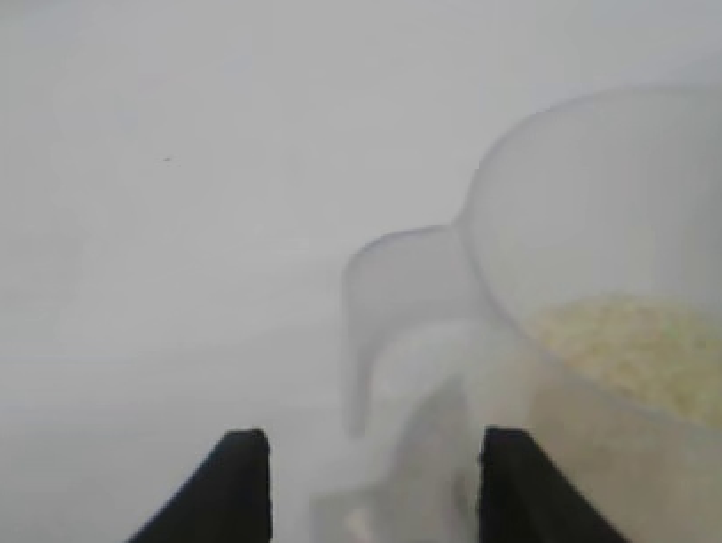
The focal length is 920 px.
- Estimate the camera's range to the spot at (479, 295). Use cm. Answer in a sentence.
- From where the picture was taken, the spot at (479, 295) is about 22.8 cm away.
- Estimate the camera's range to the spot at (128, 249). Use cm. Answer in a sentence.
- The camera sees the spot at (128, 249) at a depth of 24.1 cm.
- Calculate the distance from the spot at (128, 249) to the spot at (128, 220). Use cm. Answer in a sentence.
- In the real scene, the spot at (128, 249) and the spot at (128, 220) are separated by 1.1 cm, point to point.
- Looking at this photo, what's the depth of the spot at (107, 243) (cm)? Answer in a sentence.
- The spot at (107, 243) has a depth from the camera of 24.2 cm.
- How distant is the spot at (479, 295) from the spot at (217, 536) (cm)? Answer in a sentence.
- The segment joining the spot at (217, 536) and the spot at (479, 295) has a length of 14.6 cm.
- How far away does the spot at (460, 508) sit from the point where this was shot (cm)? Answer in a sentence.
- The z-distance from the camera to the spot at (460, 508) is 18.5 cm.
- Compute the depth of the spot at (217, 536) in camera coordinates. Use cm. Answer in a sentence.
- Along the camera's viewing axis, the spot at (217, 536) is 9.1 cm out.
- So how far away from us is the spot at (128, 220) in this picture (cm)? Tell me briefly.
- The spot at (128, 220) sits 24.9 cm from the camera.
